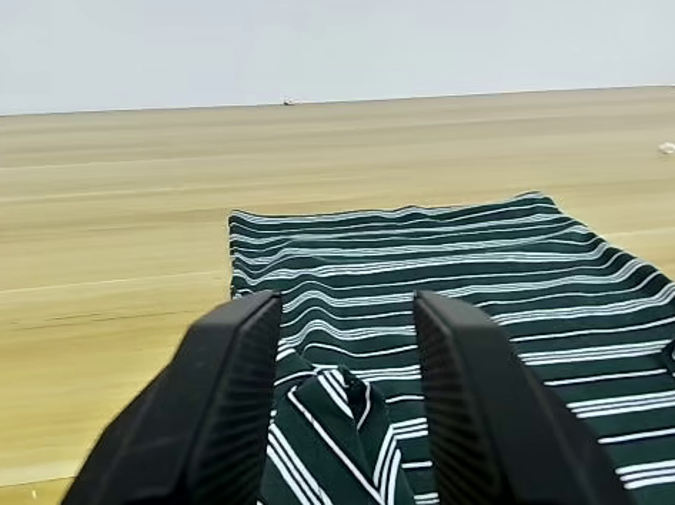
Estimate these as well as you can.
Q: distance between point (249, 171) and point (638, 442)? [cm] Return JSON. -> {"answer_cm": 41.3}
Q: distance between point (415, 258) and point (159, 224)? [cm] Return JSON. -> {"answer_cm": 22.0}
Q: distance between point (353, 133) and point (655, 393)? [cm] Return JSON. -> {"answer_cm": 47.7}
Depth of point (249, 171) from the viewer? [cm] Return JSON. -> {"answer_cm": 48.4}
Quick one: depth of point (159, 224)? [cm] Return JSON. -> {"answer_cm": 37.0}
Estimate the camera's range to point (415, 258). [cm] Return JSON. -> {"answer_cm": 32.2}
